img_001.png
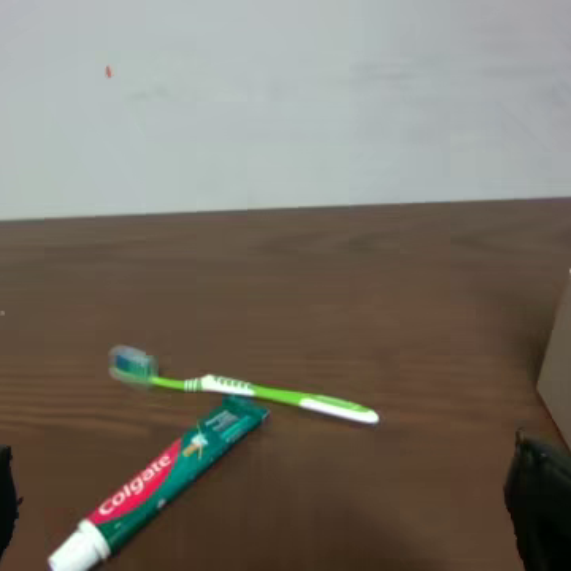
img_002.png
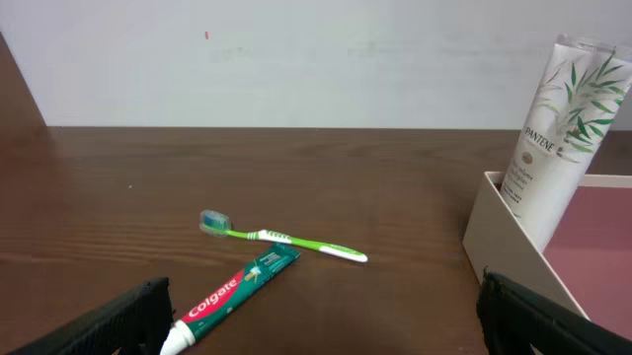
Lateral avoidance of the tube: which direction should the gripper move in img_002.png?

left

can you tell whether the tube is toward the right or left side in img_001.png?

left

